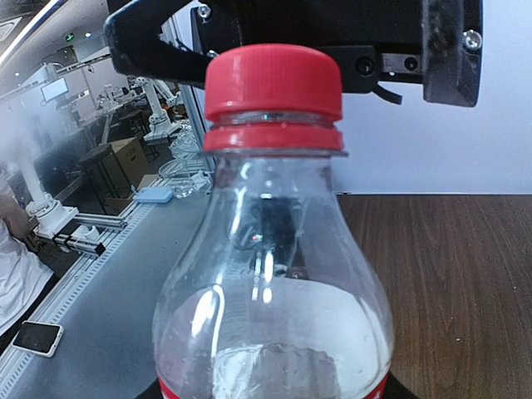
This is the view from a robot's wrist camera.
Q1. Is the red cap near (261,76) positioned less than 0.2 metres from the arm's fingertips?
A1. yes

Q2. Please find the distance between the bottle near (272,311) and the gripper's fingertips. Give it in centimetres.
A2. 5.2

